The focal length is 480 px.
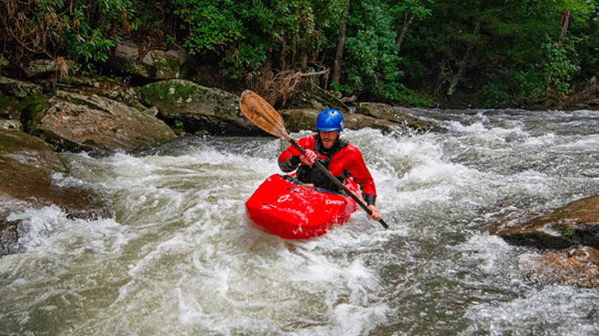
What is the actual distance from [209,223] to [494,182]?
3.94 meters

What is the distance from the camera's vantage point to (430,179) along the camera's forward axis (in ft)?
23.0

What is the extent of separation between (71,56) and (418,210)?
232 inches

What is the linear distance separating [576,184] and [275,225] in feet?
13.0

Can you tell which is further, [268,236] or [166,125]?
[166,125]

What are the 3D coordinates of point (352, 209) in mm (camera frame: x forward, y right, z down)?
(5092, 494, 436)

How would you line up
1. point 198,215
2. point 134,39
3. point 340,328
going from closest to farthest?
point 340,328, point 198,215, point 134,39

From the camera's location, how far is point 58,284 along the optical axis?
324 centimetres

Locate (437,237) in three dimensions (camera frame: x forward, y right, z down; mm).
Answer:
(4891, 1243, 674)

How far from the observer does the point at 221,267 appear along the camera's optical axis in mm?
3853

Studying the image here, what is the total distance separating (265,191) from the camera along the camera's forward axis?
181 inches

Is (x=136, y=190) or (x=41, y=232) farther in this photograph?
(x=136, y=190)

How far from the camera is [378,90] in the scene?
14.8m

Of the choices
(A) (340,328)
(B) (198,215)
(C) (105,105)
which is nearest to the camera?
(A) (340,328)

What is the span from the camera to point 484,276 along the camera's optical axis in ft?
13.2

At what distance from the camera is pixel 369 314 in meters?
3.39

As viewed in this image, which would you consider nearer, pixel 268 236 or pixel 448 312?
pixel 448 312

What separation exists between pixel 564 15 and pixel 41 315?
57.5 ft

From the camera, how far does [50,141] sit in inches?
244

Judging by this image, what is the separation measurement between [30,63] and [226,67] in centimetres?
442

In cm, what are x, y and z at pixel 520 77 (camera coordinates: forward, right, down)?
(1679, 650, -269)

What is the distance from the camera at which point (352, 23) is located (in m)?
14.5

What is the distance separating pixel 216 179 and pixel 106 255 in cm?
252
